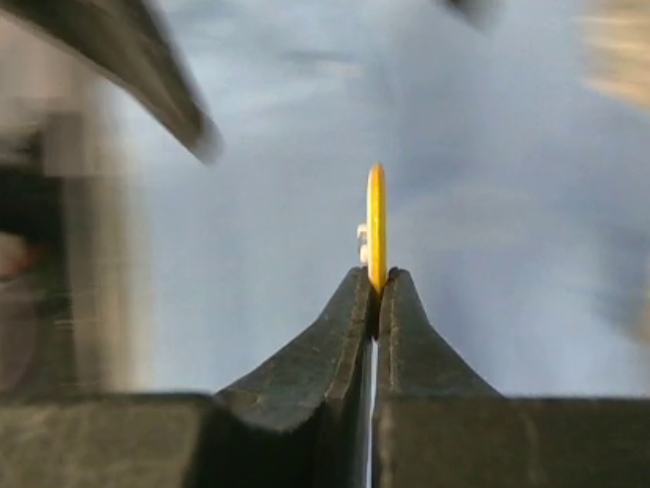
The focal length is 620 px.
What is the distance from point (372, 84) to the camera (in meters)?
0.415

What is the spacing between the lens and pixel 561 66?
0.347 metres

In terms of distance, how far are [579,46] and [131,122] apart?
37.6 cm

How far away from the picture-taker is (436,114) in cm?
37.7

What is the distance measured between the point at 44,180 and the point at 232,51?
0.224 m

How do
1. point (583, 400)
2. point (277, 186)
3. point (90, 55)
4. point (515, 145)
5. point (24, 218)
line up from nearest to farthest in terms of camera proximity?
1. point (583, 400)
2. point (90, 55)
3. point (515, 145)
4. point (277, 186)
5. point (24, 218)

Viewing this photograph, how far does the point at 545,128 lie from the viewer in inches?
13.46

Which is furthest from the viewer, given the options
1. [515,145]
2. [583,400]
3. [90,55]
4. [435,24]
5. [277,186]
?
[277,186]

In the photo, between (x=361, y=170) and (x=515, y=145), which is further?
(x=361, y=170)

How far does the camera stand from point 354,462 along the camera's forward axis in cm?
4.7

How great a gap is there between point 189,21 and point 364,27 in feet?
0.615

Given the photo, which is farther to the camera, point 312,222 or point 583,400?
point 312,222

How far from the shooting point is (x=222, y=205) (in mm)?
469

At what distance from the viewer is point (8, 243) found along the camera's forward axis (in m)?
0.589

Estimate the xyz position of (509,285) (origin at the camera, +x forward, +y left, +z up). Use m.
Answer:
(0.295, -0.090, -0.020)

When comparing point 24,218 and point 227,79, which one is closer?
point 227,79

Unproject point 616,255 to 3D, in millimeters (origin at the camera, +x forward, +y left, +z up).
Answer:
(307, -151, -7)

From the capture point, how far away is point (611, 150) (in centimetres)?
32.1

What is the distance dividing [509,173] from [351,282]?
238mm

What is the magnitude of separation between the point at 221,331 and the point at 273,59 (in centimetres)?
20.5

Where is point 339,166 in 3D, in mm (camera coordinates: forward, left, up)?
(418, -10, 53)

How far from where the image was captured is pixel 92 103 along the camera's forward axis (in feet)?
1.924

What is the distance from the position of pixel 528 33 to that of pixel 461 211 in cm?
12.2
